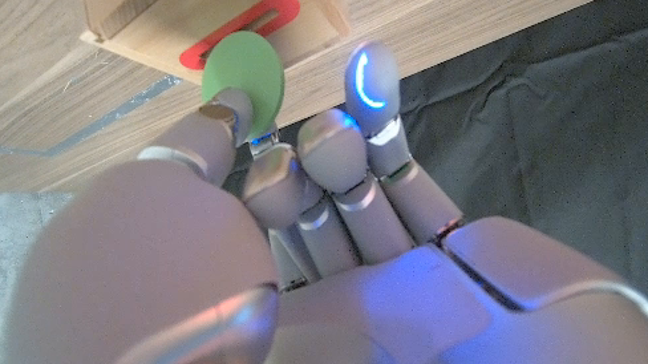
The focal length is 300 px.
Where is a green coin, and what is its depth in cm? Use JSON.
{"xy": [242, 64], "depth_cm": 12.0}
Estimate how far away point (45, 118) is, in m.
0.332
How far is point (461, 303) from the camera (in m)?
0.063
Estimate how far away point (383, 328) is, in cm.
6.5
